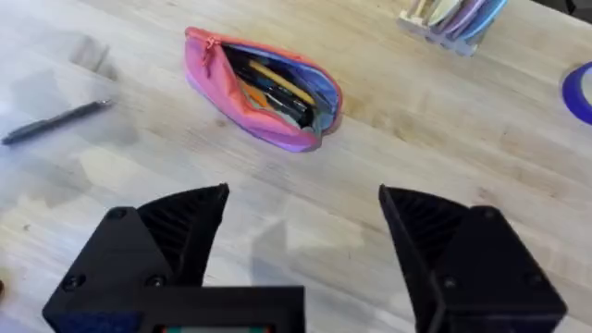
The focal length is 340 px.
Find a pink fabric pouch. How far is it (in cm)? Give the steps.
Location: (213, 78)
Opposite edges: (185, 54), (337, 122)
Apparent size = sqrt((337 - 185)**2 + (122 - 54)**2) = 167 px
Physical size ~ 21.8 cm
Depth = focal length * physical size / apparent size = 340 * 21.8 / 167 = 44.4 cm
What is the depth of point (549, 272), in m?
0.45
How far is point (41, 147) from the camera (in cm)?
45.5
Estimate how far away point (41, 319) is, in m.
0.41
